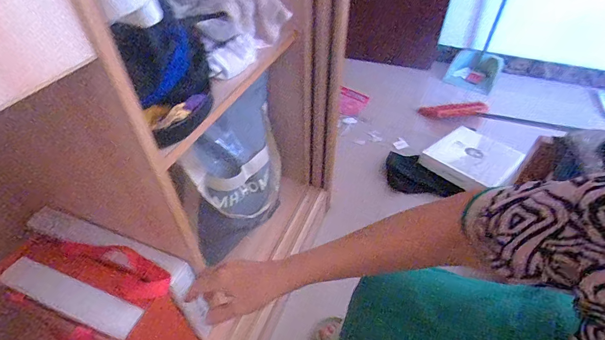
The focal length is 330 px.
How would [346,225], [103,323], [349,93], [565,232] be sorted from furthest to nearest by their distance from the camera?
[349,93]
[346,225]
[103,323]
[565,232]

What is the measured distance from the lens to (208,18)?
66.5cm

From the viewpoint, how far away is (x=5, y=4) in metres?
0.249

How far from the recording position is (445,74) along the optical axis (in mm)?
1926

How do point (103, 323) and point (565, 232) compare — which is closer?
point (565, 232)

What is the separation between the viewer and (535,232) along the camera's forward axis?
0.871 feet

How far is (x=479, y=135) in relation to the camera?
144.4 centimetres

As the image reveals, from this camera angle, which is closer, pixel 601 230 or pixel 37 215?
pixel 601 230

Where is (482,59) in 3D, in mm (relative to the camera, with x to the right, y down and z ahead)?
(1074, -664, 1964)

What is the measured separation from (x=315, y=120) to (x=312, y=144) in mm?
93

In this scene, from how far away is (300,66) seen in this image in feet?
2.825

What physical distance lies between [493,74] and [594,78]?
0.557 metres

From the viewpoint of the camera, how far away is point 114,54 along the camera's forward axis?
1.091 feet

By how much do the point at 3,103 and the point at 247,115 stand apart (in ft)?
1.810

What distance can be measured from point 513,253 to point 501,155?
1.245 m

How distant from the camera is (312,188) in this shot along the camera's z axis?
1.152 meters

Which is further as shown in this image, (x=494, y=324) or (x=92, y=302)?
(x=92, y=302)

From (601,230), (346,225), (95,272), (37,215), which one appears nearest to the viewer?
(601,230)

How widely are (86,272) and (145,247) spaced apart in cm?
10.0

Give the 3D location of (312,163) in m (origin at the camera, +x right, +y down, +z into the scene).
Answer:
(0.034, -0.021, 1.105)

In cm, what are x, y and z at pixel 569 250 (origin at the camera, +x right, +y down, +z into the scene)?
(19.5, 5.8, 24.0)

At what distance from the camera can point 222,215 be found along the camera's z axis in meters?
0.740

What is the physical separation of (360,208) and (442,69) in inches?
44.91
